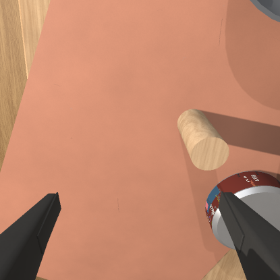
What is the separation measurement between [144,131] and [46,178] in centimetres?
11.7

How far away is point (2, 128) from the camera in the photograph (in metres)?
1.00

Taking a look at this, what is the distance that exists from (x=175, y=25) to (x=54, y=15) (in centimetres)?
9.6

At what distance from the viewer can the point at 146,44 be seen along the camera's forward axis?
0.684 feet

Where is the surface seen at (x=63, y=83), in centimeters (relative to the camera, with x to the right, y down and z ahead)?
(-6.7, -5.0, 22.0)

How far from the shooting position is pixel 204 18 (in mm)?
202

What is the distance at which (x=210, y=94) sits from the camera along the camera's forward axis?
227 millimetres

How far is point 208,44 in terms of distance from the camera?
8.27 inches

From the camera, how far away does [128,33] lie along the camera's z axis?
205mm

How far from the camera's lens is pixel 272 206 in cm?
23.8

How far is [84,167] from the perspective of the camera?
25.6 cm

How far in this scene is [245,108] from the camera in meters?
0.23

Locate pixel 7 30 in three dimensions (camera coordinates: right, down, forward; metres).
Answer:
(-0.452, -0.373, 0.851)

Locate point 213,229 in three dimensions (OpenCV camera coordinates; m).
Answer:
(0.075, 0.092, 0.253)
